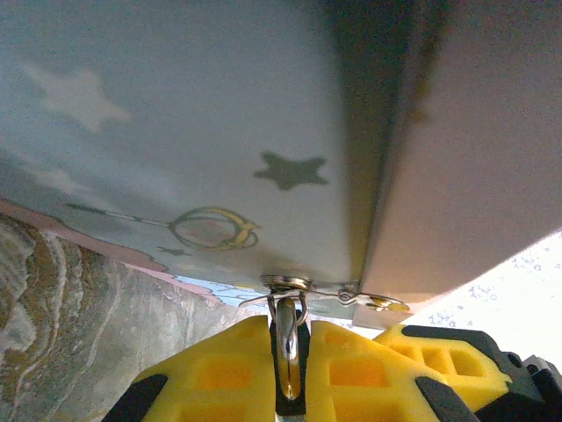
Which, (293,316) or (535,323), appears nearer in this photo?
(293,316)

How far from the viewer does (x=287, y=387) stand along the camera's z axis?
0.077m

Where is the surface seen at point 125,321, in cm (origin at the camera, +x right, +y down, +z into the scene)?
(-4.4, 3.1, 9.7)

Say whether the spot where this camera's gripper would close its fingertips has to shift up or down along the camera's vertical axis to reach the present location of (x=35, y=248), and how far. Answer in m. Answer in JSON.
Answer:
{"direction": "up", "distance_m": 0.027}

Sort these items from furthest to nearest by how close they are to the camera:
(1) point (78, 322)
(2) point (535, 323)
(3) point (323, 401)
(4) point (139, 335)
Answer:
(2) point (535, 323)
(4) point (139, 335)
(1) point (78, 322)
(3) point (323, 401)

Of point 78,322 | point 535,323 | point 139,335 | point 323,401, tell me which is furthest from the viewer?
point 535,323

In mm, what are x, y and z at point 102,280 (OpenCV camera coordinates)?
(-45, 17, 87)

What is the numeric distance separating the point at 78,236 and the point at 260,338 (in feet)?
0.152

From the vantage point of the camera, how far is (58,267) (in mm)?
73

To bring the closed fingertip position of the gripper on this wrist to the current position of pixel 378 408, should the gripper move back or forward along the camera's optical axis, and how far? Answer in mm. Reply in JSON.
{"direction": "back", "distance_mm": 35}

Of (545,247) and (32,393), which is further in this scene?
(545,247)

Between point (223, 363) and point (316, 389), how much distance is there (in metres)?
0.021

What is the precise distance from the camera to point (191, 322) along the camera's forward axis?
0.137m

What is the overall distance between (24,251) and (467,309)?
669 mm

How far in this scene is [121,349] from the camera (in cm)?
9.6

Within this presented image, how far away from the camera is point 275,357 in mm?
80

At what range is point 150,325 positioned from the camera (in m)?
0.109

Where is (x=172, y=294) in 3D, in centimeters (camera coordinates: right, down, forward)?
(-3.8, 2.9, 12.2)

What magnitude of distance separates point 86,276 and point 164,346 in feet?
0.158

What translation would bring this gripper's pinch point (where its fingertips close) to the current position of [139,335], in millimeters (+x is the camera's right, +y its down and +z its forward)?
(-44, 3, 11)

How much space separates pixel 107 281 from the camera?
89mm

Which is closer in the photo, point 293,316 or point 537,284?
point 293,316

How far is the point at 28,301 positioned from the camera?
0.067 m

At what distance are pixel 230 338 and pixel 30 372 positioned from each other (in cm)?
4.0

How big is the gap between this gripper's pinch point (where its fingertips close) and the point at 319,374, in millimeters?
29

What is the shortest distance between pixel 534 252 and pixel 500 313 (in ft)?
0.387

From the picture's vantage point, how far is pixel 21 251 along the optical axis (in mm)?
65
